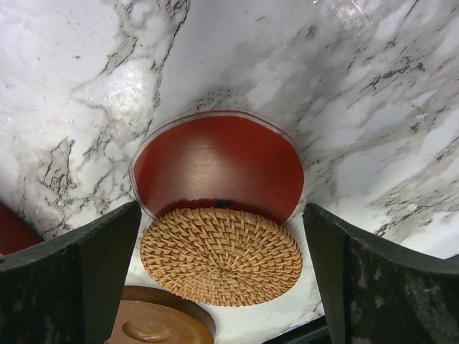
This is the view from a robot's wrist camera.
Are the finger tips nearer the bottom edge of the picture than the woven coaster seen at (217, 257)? no
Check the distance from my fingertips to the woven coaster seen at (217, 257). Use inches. 1.3 inches
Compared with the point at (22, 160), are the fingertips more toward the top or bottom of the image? bottom
